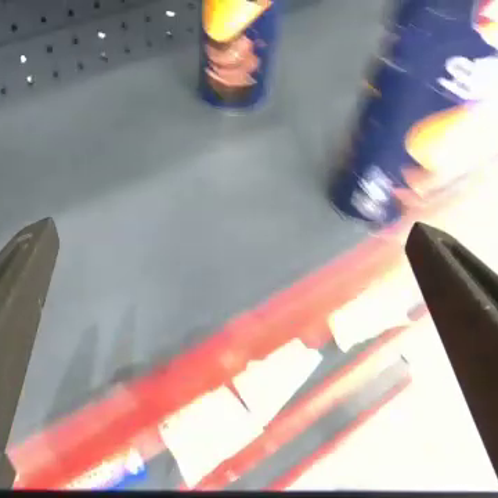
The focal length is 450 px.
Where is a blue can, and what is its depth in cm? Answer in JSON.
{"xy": [440, 61], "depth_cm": 22.7}
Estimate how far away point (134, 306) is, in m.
0.280
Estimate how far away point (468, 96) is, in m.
0.234
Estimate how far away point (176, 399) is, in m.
0.262
